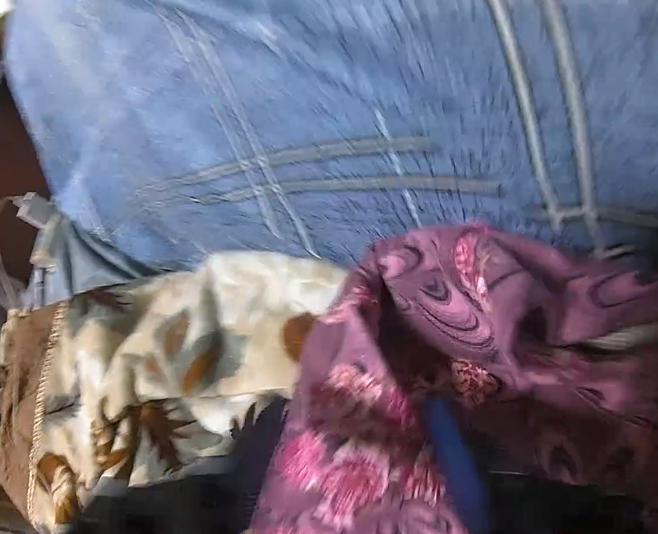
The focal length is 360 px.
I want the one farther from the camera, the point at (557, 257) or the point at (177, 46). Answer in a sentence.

The point at (177, 46) sits farther back.

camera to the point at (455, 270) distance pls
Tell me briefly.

Maybe 11.1 centimeters.

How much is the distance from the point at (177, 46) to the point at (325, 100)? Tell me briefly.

~8.3 centimeters

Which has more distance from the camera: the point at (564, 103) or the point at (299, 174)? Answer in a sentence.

The point at (299, 174) lies farther out.

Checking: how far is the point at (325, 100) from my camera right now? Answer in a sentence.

It's roughly 11.7 centimeters from the lens.

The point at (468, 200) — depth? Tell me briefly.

About 11.3 centimeters from the camera.

